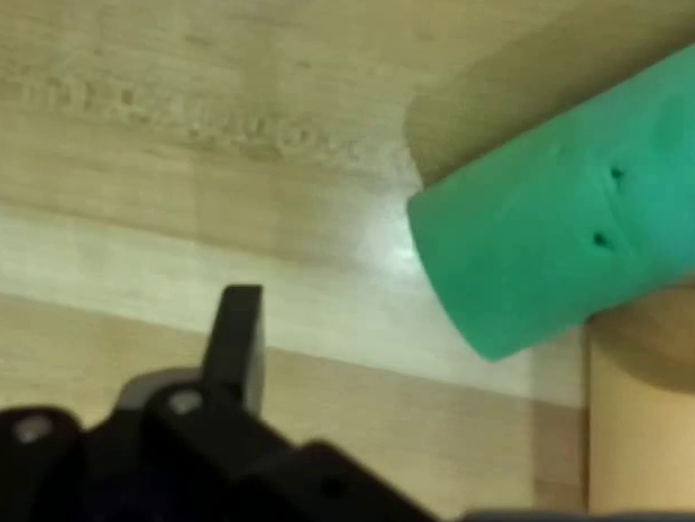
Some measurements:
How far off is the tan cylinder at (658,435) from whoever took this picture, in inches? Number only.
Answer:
7.1
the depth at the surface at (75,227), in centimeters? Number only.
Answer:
19.3
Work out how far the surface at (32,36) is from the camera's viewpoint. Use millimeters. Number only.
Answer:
170
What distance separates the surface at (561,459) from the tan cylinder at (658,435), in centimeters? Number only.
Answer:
4.6
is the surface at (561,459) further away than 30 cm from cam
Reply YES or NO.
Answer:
NO.
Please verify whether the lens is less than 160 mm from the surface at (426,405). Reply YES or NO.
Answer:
NO.
